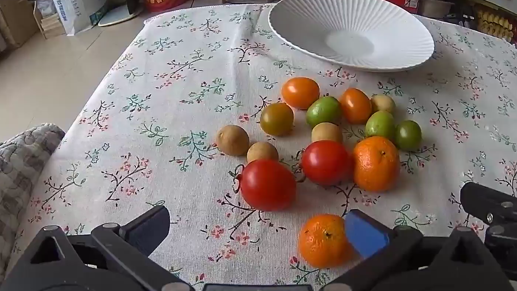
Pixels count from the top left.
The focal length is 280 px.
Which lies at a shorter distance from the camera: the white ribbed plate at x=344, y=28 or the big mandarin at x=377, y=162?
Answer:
big mandarin
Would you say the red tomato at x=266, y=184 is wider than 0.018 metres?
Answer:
yep
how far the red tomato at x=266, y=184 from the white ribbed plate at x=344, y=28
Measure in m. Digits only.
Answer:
0.275
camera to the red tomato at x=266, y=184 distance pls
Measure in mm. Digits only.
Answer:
182
